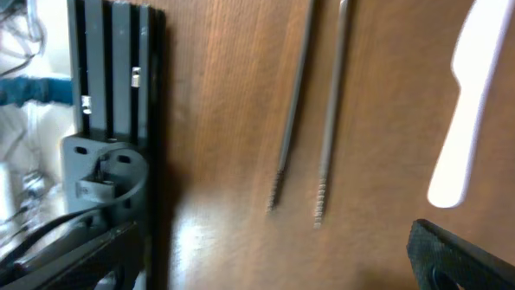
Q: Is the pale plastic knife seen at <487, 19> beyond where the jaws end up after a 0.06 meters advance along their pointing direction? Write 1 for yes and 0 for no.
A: 1
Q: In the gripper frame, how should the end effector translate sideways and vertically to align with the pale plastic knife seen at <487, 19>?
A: Right by 139 millimeters, up by 61 millimeters
